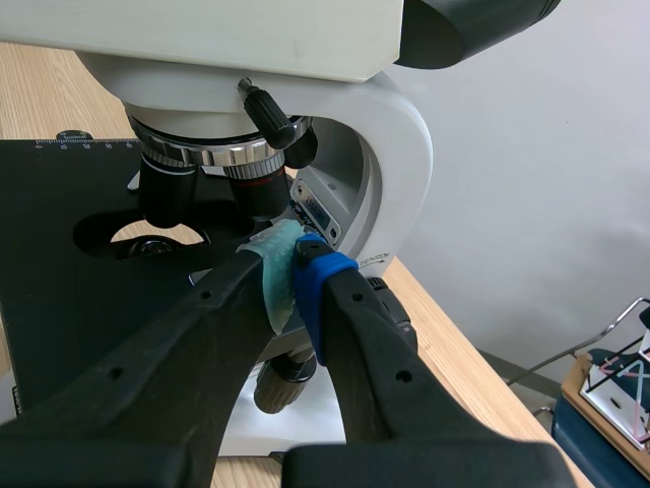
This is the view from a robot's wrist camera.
Prompt: Estimate depth: the nosepiece at (207, 156). Give it in cm. Round it. Number only.
Response: 13

Prompt: Please estimate how far the nosepiece at (207, 156) lies from the surface at (539, 147). Give it in cm. Round it. Number only.
Response: 103

Prompt: Compute the norm of the vector from the surface at (474, 316) to the surface at (480, 235). Give it in cm. Round it. Number only.
Response: 34

Prompt: How far from the camera would you say the surface at (507, 98) is, in cm? Round it. Number only.
Response: 92

Prompt: the depth at the surface at (339, 216), in cm? Round it. Number only.
Response: 22

